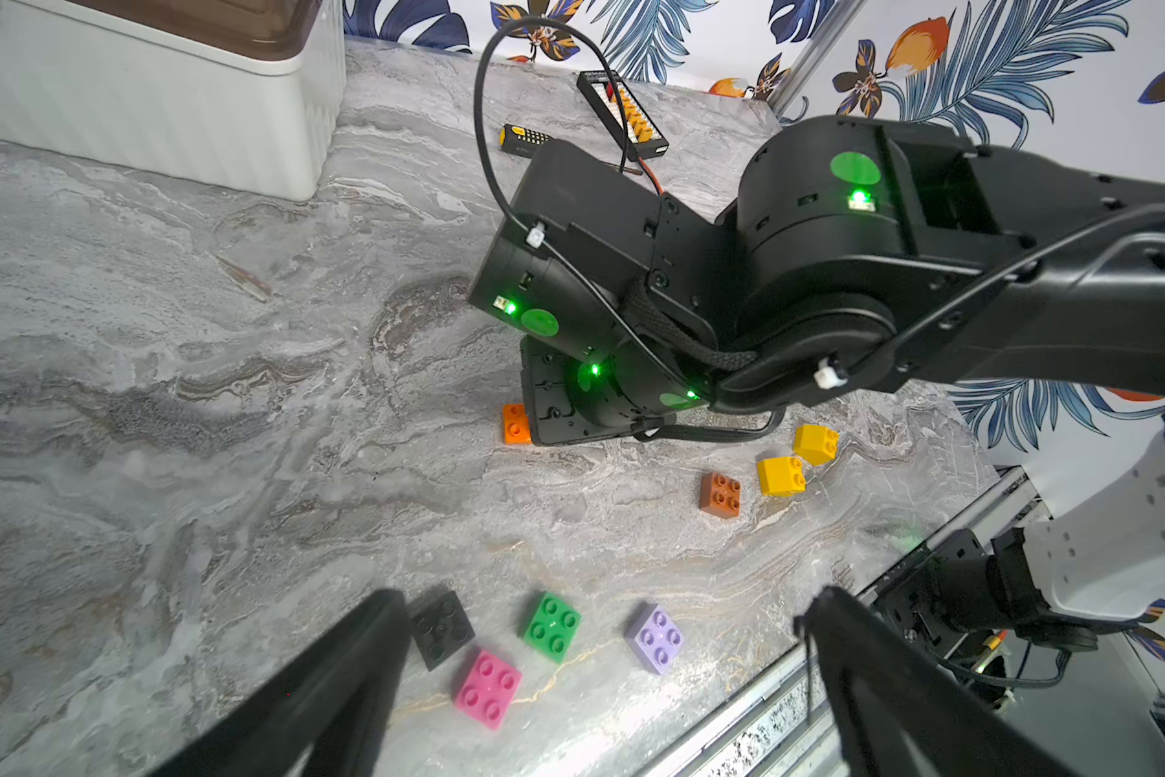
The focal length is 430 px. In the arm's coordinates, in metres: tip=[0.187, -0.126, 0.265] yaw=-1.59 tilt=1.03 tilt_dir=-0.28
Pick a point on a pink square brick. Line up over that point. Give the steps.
Pink square brick: pixel (489, 689)
Spot straight below the gripper: (470, 624)
Error right in the picture: about 0.017 m
Error up in the picture: about -0.035 m
Picture right, in the arm's axes = (cos(yaw), sin(yaw)) = (cos(-1.59), sin(-1.59)) = (-0.019, -1.000)
Picture up, in the arm's axes = (-sin(yaw), cos(yaw)) = (1.000, -0.019)
Move = error right * picture right + error up * picture up = 0.017 * (-0.019, -1.000) + (-0.035) * (1.000, -0.019) = (-0.035, -0.016) m
New position = tip + move = (0.187, -0.126) + (-0.035, -0.016) = (0.152, -0.142) m
Distance to move = sqrt((-0.035)^2 + (-0.016)^2) = 0.038 m
Already lined up (within 0.02 m)? 0.038 >= 0.02, so no
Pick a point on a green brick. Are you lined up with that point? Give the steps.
Green brick: pixel (554, 621)
Spot straight below the gripper: (470, 624)
Error right in the picture: about 0.057 m
Error up in the picture: about 0.001 m
Picture right, in the arm's axes = (cos(yaw), sin(yaw)) = (cos(-1.59), sin(-1.59)) = (-0.019, -1.000)
Picture up, in the arm's axes = (-sin(yaw), cos(yaw)) = (1.000, -0.019)
Move = error right * picture right + error up * picture up = 0.057 * (-0.019, -1.000) + 0.001 * (1.000, -0.019) = (0.000, -0.057) m
New position = tip + move = (0.187, -0.126) + (0.000, -0.057) = (0.187, -0.183) m
Distance to move = sqrt(0.000^2 + (-0.057)^2) = 0.057 m
Lined up (within 0.02 m)? 0.057 >= 0.02, so no
